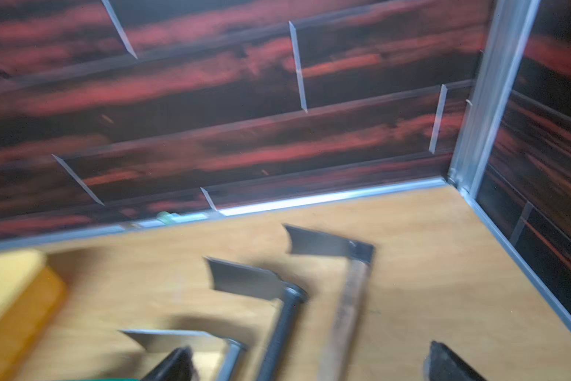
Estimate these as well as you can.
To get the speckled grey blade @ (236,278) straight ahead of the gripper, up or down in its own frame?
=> Down
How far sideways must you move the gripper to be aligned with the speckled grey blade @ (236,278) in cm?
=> Left 9 cm
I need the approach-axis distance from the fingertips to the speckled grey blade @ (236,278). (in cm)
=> About 18 cm
